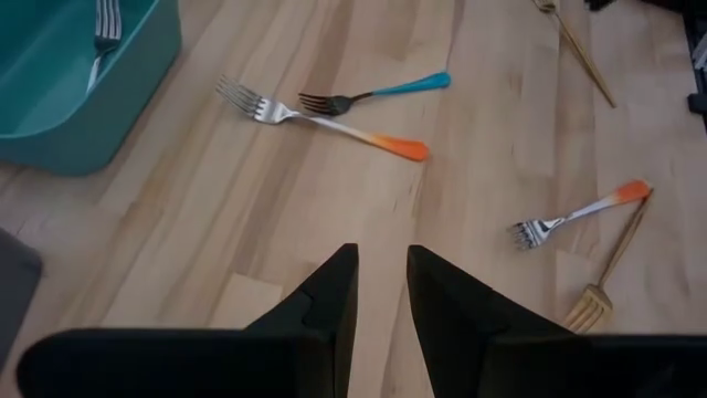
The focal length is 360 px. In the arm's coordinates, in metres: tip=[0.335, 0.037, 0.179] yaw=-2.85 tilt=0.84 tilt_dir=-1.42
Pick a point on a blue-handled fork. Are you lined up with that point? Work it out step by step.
Blue-handled fork: at (327, 105)
Where the gripper would land if lowered straight down: (331, 339)
Offset right in the picture ≈ -0.013 m
Offset up in the picture ≈ 0.214 m
Picture right, in the arm's axes = (cos(yaw), sin(yaw)) = (cos(-2.85), sin(-2.85)) = (-0.958, -0.287)
Picture up, in the arm's axes = (-sin(yaw), cos(yaw)) = (0.287, -0.958)
Move = offset right · picture right + offset up · picture up = -0.013 · (-0.958, -0.287) + 0.214 · (0.287, -0.958) = (0.074, -0.201) m
Target = tip + move = (0.335, 0.037) + (0.074, -0.201) = (0.409, -0.164) m
Distance to move = √(0.074² + (-0.201)²) = 0.214 m
Lined up (within 0.02 m)? 0.214 ≥ 0.02, so no
